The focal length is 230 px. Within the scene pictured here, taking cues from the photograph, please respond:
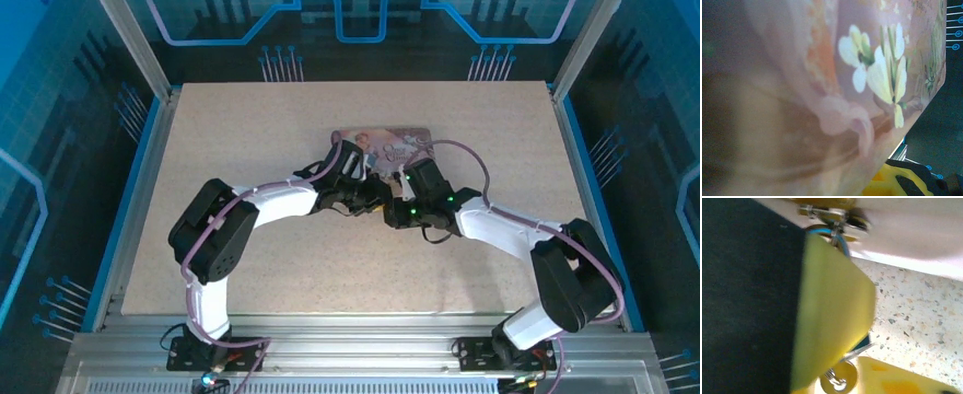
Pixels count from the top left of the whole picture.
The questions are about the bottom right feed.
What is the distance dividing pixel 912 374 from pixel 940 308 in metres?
0.079

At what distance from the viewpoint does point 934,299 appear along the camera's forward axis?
141 millimetres

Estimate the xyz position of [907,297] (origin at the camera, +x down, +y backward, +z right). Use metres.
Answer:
(0.001, -0.147, 0.049)

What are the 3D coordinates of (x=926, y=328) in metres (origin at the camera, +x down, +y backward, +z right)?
(0.020, -0.142, 0.059)

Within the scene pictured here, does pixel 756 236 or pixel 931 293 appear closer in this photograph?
pixel 756 236

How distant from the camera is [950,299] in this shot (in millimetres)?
138

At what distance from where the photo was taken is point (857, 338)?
0.215ft

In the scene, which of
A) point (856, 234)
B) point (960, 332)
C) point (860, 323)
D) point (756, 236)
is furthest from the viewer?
point (960, 332)

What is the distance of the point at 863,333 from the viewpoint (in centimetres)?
6.9

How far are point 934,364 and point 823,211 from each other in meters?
0.118

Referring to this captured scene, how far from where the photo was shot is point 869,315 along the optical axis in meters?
0.072

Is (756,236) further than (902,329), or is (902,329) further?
(902,329)

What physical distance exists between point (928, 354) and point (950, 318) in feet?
0.086

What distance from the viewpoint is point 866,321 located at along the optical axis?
7.0cm

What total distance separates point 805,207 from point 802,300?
4.2 cm

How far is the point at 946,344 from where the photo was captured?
13.8cm

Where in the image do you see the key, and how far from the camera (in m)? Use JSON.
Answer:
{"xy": [837, 384], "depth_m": 0.085}

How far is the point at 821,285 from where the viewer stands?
46 mm

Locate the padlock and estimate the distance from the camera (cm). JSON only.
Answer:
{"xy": [844, 218], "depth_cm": 7.5}
